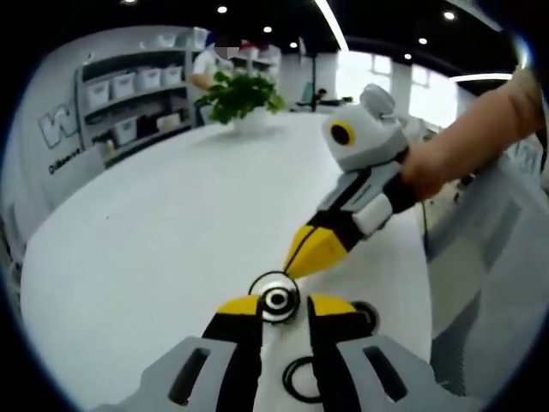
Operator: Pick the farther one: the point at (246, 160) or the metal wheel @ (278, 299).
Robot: The point at (246, 160).
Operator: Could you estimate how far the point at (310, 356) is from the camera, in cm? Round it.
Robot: 12 centimeters.
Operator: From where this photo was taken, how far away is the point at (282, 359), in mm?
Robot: 120 millimeters.
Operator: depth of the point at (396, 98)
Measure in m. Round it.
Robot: 3.51 meters.
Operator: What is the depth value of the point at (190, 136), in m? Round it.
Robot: 0.85 meters.
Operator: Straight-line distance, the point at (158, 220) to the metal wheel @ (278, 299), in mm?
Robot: 259 millimeters.
